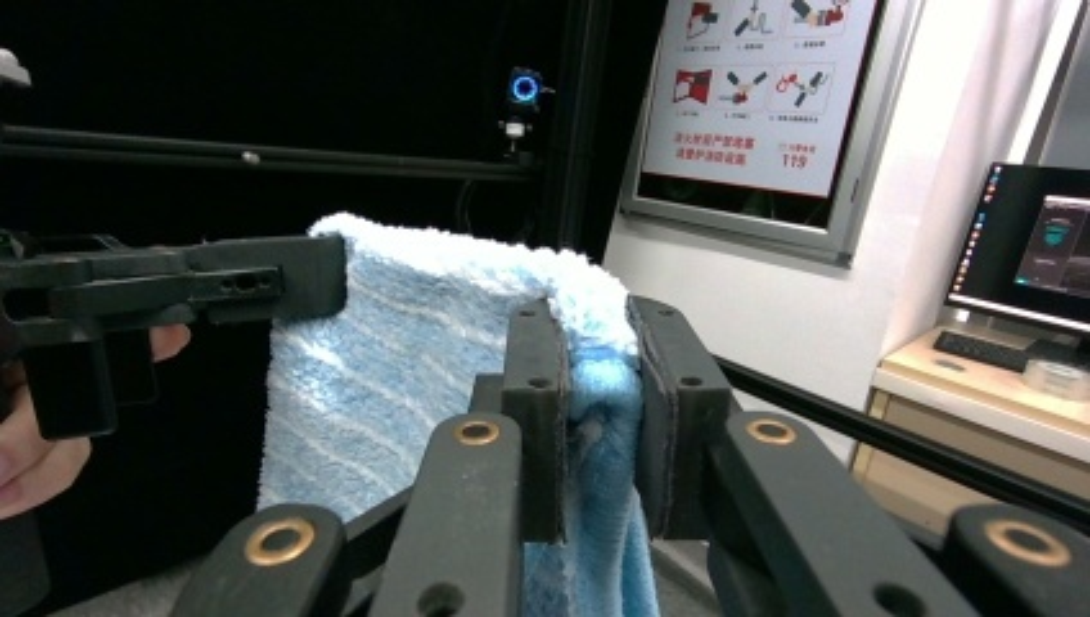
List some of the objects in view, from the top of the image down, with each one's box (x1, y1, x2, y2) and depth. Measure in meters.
- framed safety poster: [620, 0, 918, 265], 1.261 m
- camera with blue light: [506, 67, 542, 116], 1.299 m
- black computer monitor: [946, 162, 1090, 365], 1.275 m
- wooden desk: [851, 329, 1090, 535], 1.024 m
- black keyboard: [933, 329, 1031, 373], 1.226 m

